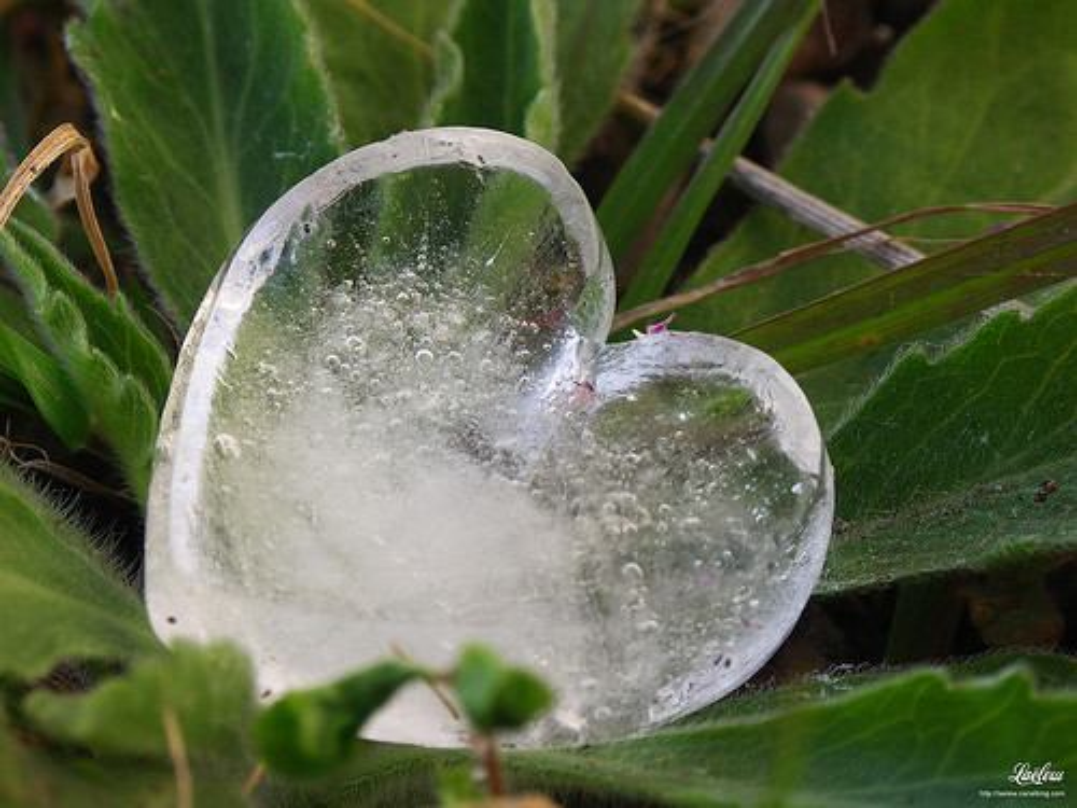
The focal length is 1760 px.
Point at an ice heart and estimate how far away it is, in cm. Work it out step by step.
Location: (477, 453)
Endpoints: (186, 343), (813, 582)
Apparent size = sqrt((813 - 186)^2 + (582 - 343)^2) = 671 px
True size ≈ 3.6 cm
Depth = focal length * true size / apparent size = 1760 * 3.6 / 671 = 9.4 cm
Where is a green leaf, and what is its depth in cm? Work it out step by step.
Location: (158, 701)
Endpoints: (31, 720), (253, 697)
Apparent size = sqrt((253 - 31)^2 + (720 - 697)^2) = 223 px
True size ≈ 1.0 cm
Depth = focal length * true size / apparent size = 1760 * 1.0 / 223 = 7.9 cm
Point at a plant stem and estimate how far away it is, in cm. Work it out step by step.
Location: (791, 199)
Endpoints: (619, 100), (905, 263)
Apparent size = sqrt((905 - 619)^2 + (263 - 100)^2) = 329 px
True size ≈ 2.5 cm
Depth = focal length * true size / apparent size = 1760 * 2.5 / 329 = 13.4 cm
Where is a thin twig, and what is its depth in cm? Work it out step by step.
Location: (802, 255)
Endpoints: (617, 315), (1052, 207)
Apparent size = sqrt((1052 - 617)^2 + (315 - 207)^2) = 448 px
True size ≈ 3.1 cm
Depth = focal length * true size / apparent size = 1760 * 3.1 / 448 = 12.2 cm
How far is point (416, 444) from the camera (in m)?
0.10
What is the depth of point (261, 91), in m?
0.12
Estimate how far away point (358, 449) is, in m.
0.09
